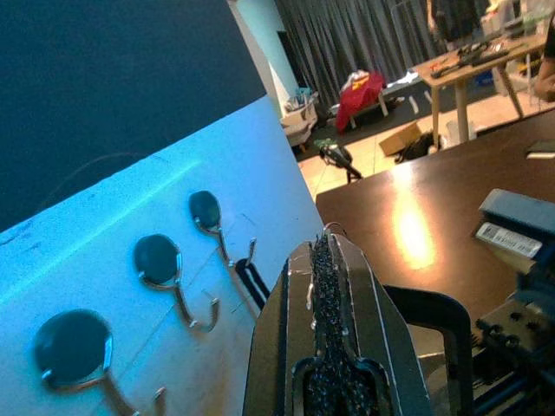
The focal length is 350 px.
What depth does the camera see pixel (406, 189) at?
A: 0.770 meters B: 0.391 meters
A

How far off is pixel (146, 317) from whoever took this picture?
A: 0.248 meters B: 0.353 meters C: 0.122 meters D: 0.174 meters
C

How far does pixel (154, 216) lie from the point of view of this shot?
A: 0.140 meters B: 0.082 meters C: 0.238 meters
A

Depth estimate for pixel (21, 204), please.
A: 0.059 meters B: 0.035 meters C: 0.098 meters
C

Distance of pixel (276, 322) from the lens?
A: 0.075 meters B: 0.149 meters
A

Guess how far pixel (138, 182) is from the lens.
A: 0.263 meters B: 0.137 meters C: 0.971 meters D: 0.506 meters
B

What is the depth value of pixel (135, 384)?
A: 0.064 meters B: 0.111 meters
B

